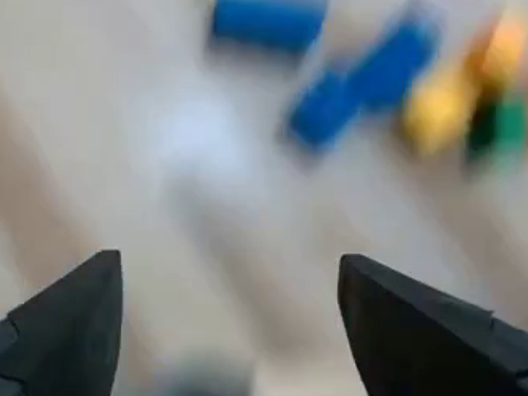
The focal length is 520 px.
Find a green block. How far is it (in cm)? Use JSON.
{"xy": [499, 125], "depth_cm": 32.0}
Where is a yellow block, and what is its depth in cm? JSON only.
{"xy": [443, 99], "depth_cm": 33.3}
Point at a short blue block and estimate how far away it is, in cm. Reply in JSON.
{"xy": [270, 4], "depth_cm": 30.9}
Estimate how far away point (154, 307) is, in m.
0.293
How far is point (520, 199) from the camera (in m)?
0.343
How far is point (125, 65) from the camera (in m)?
0.321
